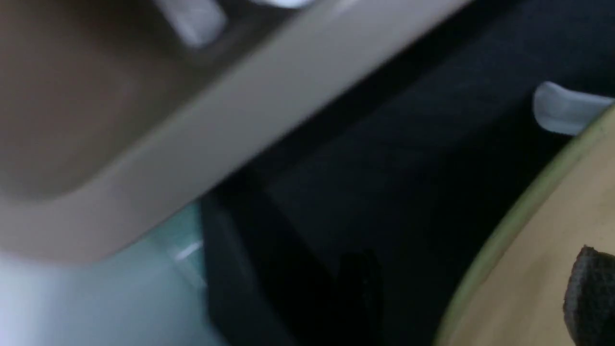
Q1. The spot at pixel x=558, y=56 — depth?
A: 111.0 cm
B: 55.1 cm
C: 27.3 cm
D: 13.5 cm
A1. D

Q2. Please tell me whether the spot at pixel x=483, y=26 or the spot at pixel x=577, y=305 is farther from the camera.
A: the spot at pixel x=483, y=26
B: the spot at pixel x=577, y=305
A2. A

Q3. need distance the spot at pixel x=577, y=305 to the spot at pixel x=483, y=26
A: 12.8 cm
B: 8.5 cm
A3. B

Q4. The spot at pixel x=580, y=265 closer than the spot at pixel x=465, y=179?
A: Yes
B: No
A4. A

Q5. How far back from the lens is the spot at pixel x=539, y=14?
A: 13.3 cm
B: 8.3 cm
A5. A

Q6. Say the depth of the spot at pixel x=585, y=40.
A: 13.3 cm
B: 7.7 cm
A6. A

